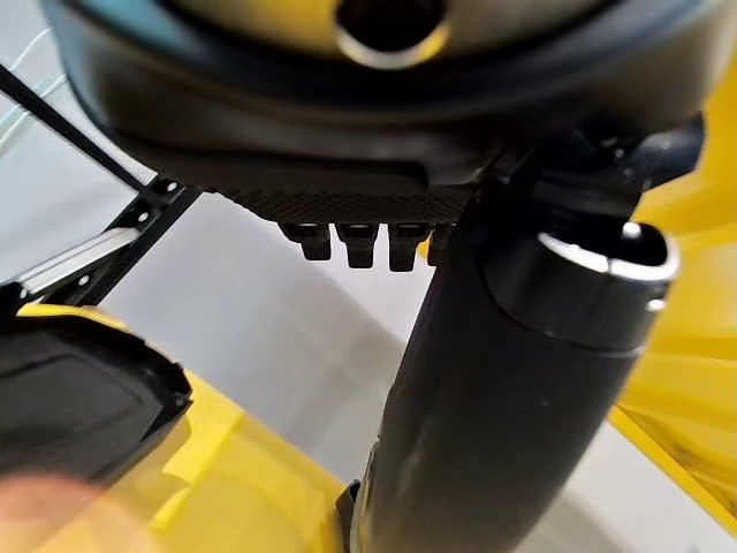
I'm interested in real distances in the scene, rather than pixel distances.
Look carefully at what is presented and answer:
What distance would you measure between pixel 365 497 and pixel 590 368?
3.18 inches

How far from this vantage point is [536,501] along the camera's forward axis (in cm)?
8.3

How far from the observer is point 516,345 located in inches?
2.76

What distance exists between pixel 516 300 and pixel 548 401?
0.077ft

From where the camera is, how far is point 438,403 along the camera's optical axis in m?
0.083

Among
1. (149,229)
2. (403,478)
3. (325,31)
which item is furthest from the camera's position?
(149,229)

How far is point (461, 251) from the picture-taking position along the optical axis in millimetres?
71

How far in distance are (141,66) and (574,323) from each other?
80 mm

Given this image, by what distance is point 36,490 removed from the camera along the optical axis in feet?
0.491

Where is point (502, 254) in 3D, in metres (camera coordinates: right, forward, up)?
(0.022, 0.065, 0.007)

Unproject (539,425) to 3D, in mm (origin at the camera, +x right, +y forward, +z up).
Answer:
(33, 75, -28)

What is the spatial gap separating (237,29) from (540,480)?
10.1 centimetres

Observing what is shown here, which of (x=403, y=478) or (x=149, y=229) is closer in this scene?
(x=403, y=478)

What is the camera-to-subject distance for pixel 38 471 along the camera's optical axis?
0.158 meters

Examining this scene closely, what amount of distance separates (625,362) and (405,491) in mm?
61

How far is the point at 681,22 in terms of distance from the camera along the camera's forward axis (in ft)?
0.136

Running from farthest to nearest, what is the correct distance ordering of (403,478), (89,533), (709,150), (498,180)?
(709,150) > (89,533) > (403,478) > (498,180)

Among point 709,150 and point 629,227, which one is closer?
point 629,227

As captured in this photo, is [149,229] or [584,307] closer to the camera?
[584,307]

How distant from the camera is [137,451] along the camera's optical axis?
0.665 ft

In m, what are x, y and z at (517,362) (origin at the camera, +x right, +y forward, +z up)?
(0.027, 0.071, -0.014)

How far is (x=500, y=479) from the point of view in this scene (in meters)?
0.082
